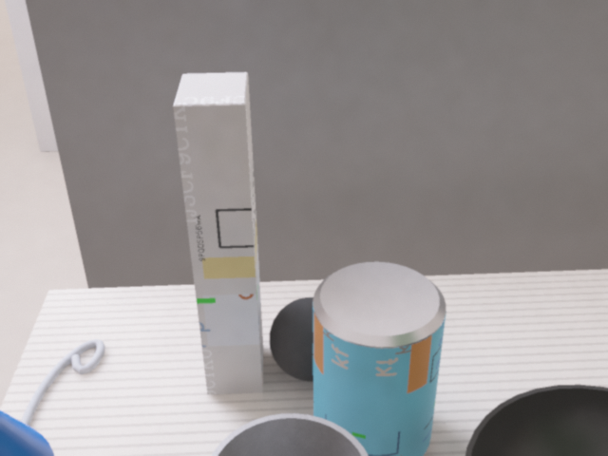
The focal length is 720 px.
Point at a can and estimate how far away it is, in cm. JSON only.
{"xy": [378, 355], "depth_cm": 37.4}
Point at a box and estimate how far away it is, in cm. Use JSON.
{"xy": [222, 226], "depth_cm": 41.5}
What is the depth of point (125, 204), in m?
0.696
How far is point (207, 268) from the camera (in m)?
0.430
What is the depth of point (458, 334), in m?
0.536
